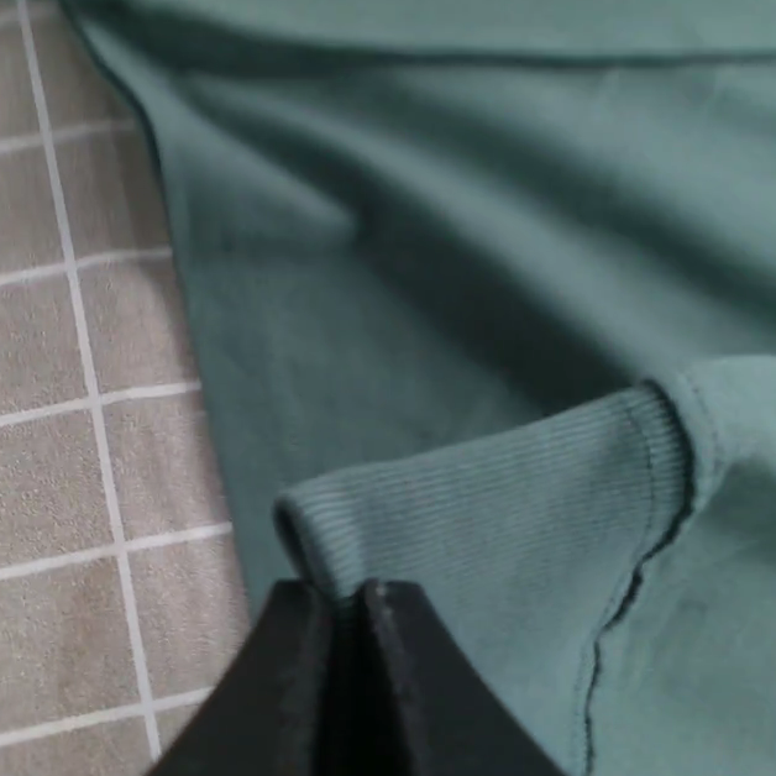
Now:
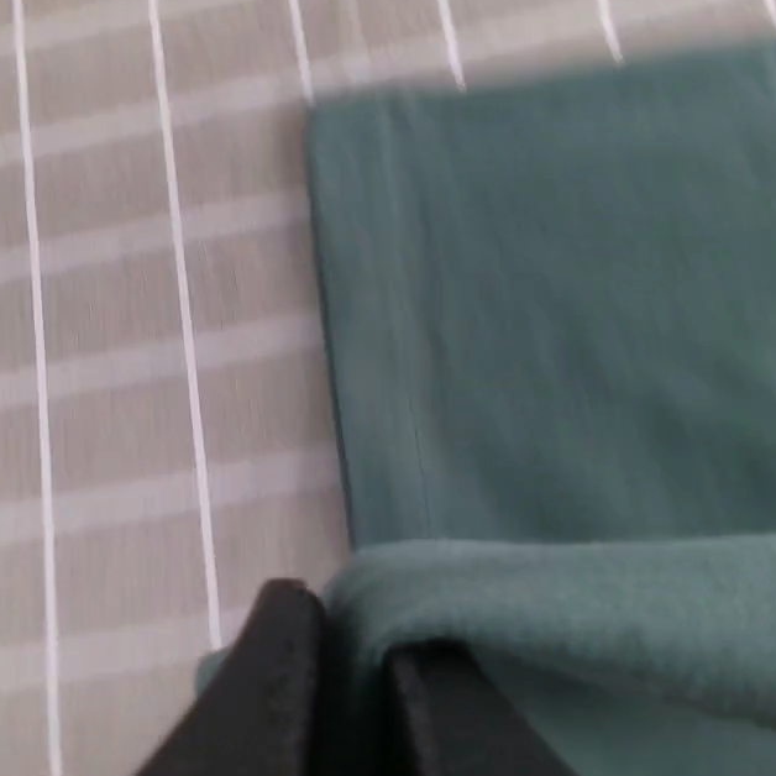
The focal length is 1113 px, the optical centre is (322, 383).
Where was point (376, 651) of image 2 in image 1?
on the gripper
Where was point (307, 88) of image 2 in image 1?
out of view
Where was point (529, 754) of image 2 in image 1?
on the gripper
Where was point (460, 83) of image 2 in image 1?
out of view
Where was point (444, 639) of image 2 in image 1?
on the gripper
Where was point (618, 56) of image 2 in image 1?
out of view
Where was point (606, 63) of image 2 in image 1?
out of view
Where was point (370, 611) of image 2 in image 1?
on the gripper
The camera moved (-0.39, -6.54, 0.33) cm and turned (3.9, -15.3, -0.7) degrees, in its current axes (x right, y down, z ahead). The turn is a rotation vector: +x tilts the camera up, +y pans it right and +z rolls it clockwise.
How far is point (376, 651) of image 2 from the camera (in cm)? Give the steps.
In image 1: it moves with the camera, so can't triangulate
Depth ~ 10.0 cm
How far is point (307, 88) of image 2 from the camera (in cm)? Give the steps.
In image 1: out of view, so can't triangulate
Depth ~ 36.2 cm
